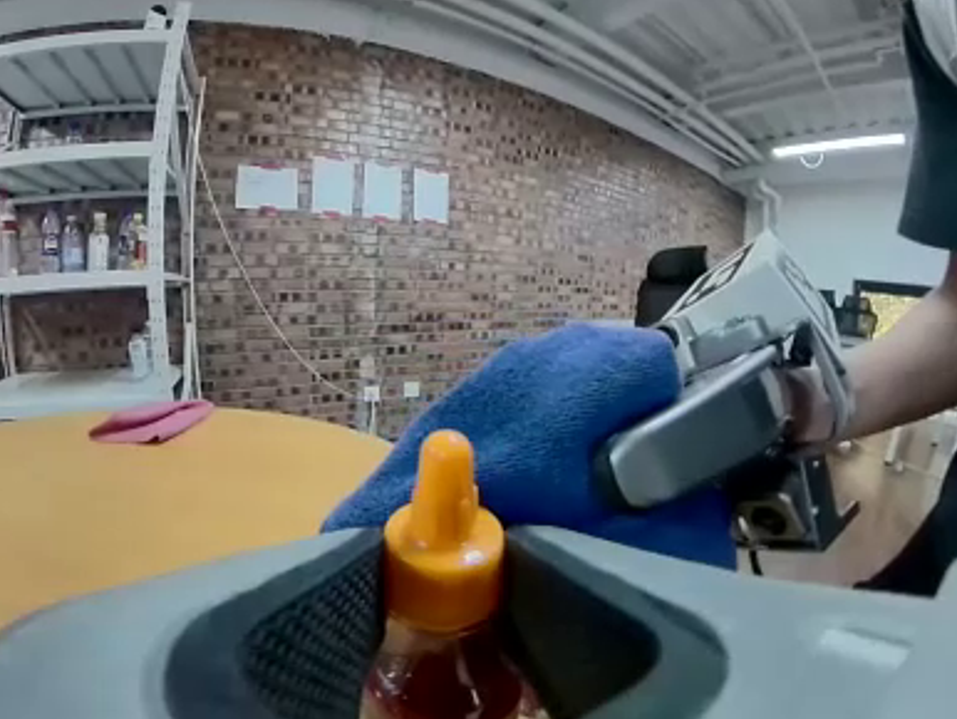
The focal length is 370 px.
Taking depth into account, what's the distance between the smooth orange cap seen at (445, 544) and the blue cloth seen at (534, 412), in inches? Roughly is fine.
About 2 in
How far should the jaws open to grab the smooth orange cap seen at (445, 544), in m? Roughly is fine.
About 0.03 m
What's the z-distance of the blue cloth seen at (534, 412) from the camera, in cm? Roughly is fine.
About 11 cm
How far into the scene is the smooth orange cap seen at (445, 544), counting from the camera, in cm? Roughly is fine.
About 9 cm
